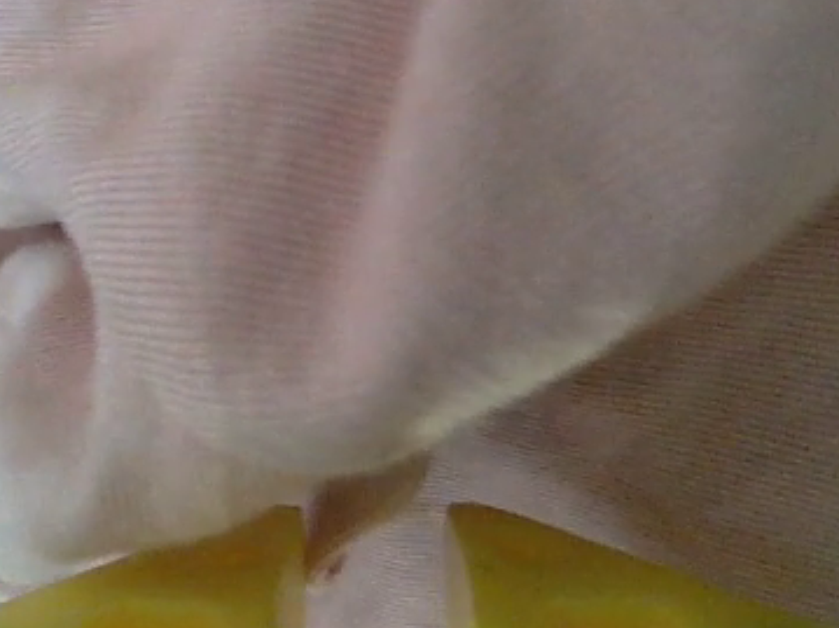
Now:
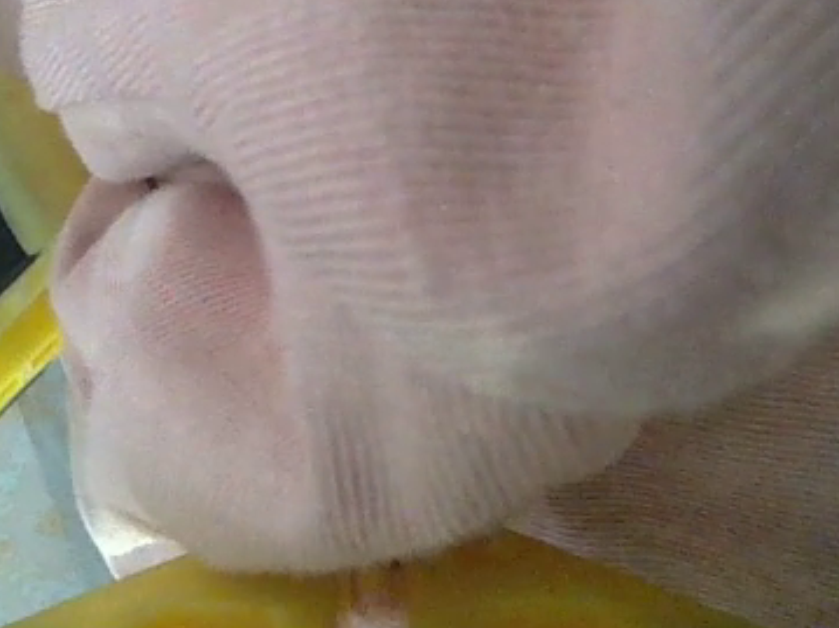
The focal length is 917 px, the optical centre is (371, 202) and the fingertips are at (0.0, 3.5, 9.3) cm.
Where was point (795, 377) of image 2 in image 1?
[540, 411]
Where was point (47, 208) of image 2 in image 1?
out of view
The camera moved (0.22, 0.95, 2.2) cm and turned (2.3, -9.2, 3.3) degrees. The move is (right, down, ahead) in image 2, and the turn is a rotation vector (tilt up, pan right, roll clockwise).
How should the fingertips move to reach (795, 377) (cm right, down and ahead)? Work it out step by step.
In image 1: (540, 411)
Lens distortion: small
With the camera's turn undone = (540, 411) rotated by (-2.3, 9.2, -3.3) degrees = (715, 446)
Parallax in x = 715 - 795 = -80 px
Pixels from centre = 715 - 371 = 344 px
Depth = (focal length * move right - pixels from centre * move ahead) / parallax = (917 * 0.22 - 344 * 2.2) / (-80) = (201.74 - 756.8) / (-80) = -555.06 / (-80) = 6.9 cm
Right of the camera = (x - centre x) * depth / focal length = (795 - 371) * 6.9 / 917 = 3.2 cm
Down from the camera = (y - centre y) * depth / focal length = (377 - 202) * 6.9 / 917 = 1.3 cm
From the fingertips = (right, down, depth) - fingertips = (3.2, 1.3, 6.9) - (0.0, 3.5, 9.3) = (3.2, -2.2, -2.4) cm
Between the fingers? no
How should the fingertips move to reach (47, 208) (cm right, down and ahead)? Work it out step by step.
In image 1: out of view, so can't triangulate
Depth by eye ~ 14.7 cm
Right of the camera = (x - centre x) * depth / focal length = (47 - 371) * 14.7 / 917 = -5.2 cm
Down from the camera = (y - centre y) * depth / focal length = (208 - 202) * 14.7 / 917 = 0.1 cm
From the fingertips = (right, down, depth) - fingertips = (-5.2, 0.1, 14.7) - (0.0, 3.5, 9.3) = (-5.2, -3.4, 5.4) cm
Between the fingers? no
